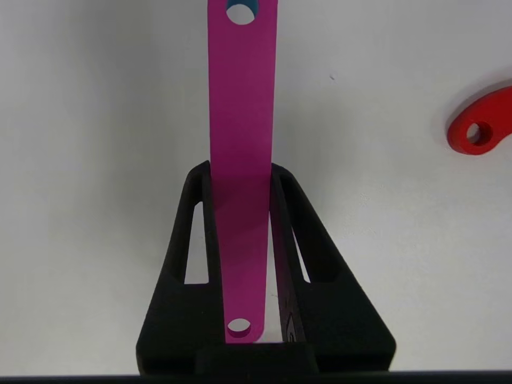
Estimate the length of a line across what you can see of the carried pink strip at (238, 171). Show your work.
Physical size ≈ 2.1 cm
Endpoints: (210, 171), (271, 171)
Size in pixels = 271 - 210 = 61 px
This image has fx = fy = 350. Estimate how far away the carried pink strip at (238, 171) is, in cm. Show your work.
Distance = focal length × physical size / size in pixels = 350 × 2.1 / 61 = 12.0 cm
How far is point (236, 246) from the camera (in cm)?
13.0
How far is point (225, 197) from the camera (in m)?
0.12
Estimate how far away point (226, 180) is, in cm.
12.2
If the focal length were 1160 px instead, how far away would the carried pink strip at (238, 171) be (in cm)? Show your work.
Distance = focal length × physical size / size in pixels = 1160 × 2.1 / 61 = 39.9 cm
